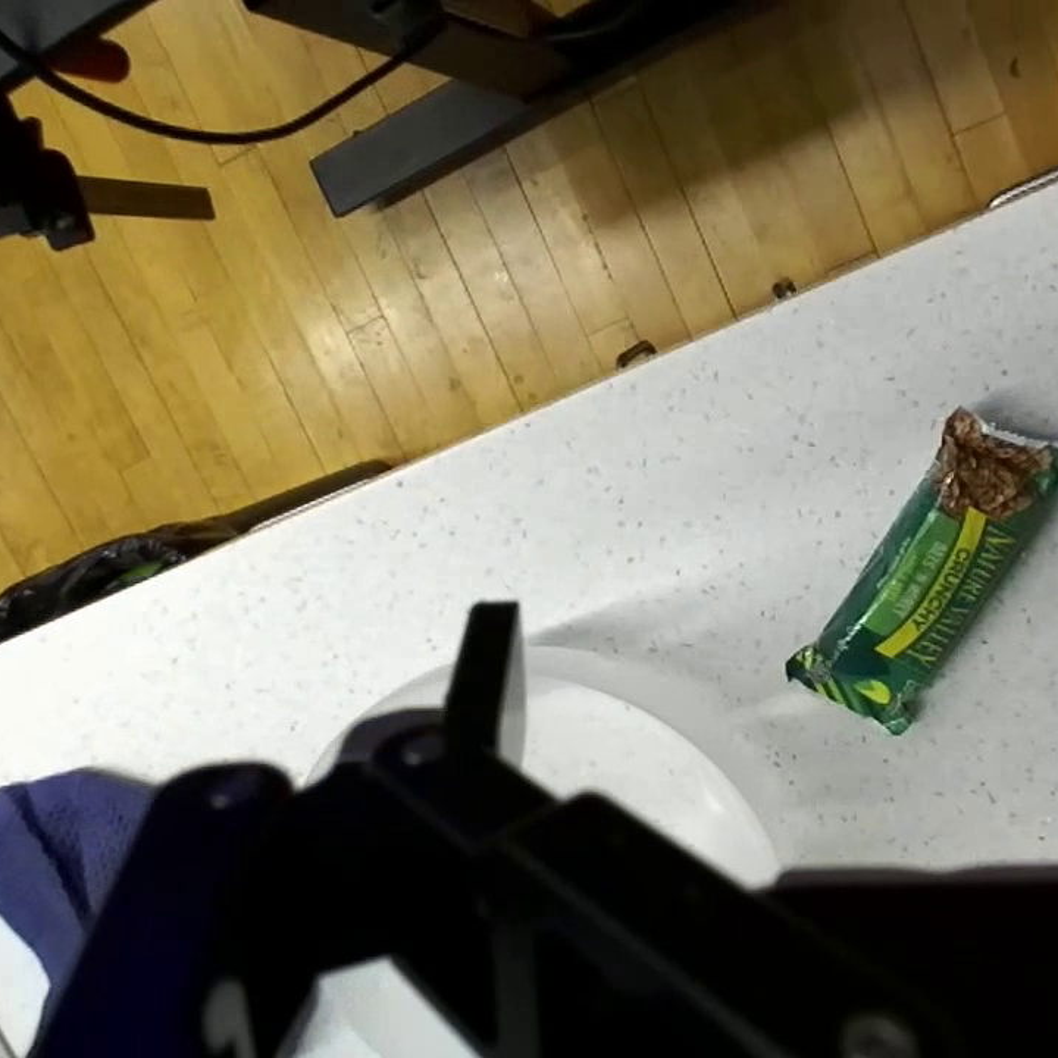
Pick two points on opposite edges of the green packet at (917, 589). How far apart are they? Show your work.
Physical span ~ 12.5 cm
Endpoints: (842, 704), (1018, 437)
Span in the image = sqrt((1018 - 842)**2 + (704 - 437)**2) = 320 px
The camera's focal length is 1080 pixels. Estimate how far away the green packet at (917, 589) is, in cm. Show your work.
Distance from the camera = focal length * physical span / span in the image = 1080 * 12.5 / 320 = 42.2 cm
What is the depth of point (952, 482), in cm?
40.1
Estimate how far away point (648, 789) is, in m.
0.47
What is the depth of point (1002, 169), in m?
1.31
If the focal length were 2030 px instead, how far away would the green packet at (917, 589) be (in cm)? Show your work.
Distance from the camera = focal length * physical span / span in the image = 2030 * 12.5 / 320 = 79.3 cm
